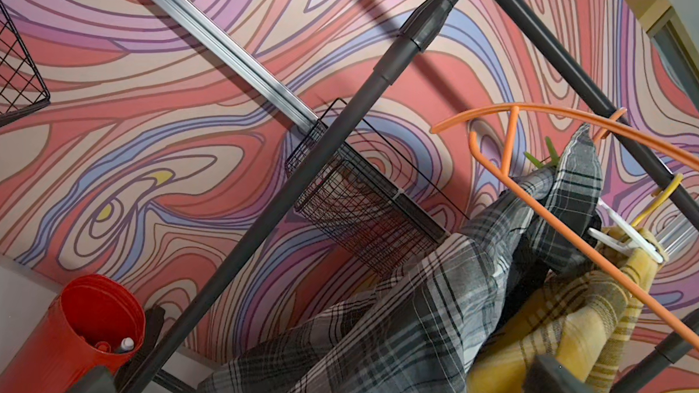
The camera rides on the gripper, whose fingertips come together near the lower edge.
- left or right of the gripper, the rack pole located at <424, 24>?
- From what I can see, right.
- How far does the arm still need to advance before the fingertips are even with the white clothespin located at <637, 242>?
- Around 24.6 cm forward.
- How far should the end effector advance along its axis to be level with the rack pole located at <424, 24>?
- Approx. 34.2 cm.
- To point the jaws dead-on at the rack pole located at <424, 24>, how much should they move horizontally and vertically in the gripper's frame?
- It's 11.9 cm right and 3.3 cm up.
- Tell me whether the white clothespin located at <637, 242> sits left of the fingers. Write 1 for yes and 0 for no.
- 0
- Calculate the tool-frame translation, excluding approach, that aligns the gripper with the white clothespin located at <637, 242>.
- Go 32.5 cm right and 14.4 cm down.
